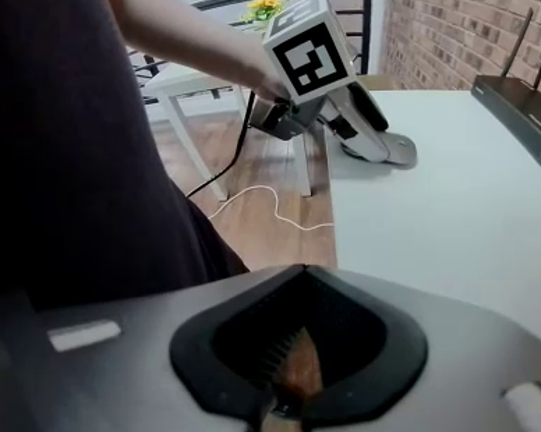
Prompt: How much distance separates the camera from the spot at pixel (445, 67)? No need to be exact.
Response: 57 cm

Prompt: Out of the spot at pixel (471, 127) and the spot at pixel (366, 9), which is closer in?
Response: The spot at pixel (471, 127)

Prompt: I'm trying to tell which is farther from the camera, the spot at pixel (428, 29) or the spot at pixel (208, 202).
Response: The spot at pixel (208, 202)

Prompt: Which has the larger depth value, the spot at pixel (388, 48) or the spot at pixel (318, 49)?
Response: The spot at pixel (388, 48)

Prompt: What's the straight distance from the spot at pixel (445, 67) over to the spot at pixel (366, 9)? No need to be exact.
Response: 90 cm

